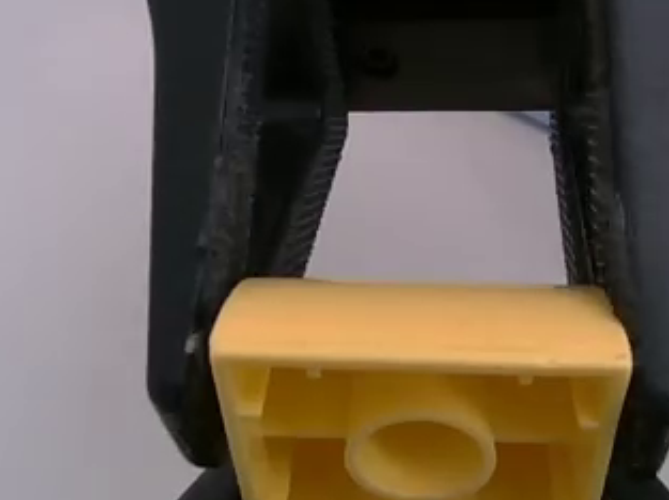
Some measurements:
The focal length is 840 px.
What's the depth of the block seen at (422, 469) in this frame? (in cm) ~7.8 centimetres
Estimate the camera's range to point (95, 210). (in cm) ~38.7 centimetres
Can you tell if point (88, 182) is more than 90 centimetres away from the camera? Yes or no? no
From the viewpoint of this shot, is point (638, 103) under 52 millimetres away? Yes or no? no
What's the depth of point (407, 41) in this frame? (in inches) ~5.1 inches
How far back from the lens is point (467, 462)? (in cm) ~7.7 centimetres
